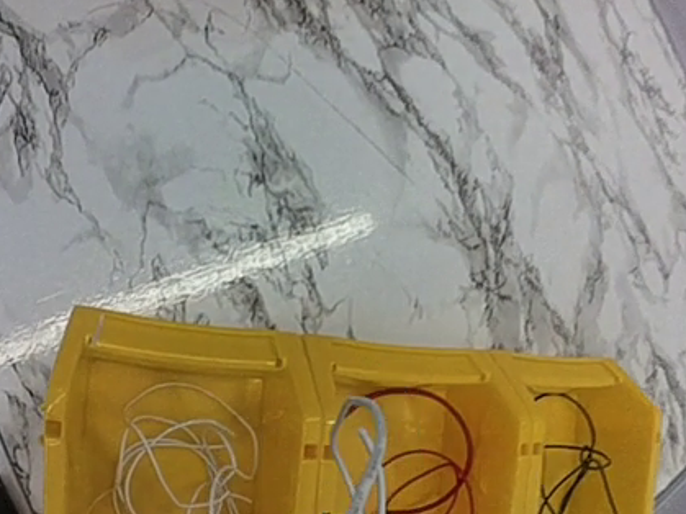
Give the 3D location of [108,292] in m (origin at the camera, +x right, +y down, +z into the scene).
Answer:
(-0.129, 0.019, 0.293)

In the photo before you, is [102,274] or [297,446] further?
[102,274]

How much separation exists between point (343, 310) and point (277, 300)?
0.041m

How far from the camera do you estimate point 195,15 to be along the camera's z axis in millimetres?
338

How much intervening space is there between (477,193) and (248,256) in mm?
171

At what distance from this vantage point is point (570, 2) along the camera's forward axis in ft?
1.570

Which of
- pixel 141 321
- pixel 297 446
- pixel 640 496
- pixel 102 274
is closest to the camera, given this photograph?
pixel 297 446

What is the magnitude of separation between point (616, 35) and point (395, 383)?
1.414 feet

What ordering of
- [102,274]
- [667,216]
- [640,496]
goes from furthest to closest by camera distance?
1. [667,216]
2. [640,496]
3. [102,274]

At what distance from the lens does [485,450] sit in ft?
1.003

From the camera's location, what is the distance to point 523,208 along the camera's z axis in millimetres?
407

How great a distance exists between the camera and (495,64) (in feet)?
1.388

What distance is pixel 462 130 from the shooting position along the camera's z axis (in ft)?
1.308

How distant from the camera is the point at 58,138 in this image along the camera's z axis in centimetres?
29.5

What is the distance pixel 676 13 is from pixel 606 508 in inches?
21.21

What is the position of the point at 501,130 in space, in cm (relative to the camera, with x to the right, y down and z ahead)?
(12.1, -9.6, 41.3)

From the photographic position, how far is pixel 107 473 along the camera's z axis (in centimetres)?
27.4

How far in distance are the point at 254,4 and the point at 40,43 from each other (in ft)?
0.476

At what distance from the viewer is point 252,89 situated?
1.129ft

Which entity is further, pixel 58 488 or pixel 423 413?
pixel 423 413

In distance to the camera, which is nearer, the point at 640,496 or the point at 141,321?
the point at 141,321

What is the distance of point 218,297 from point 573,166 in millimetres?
304

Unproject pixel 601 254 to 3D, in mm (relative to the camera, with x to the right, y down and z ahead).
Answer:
(213, -2, 433)
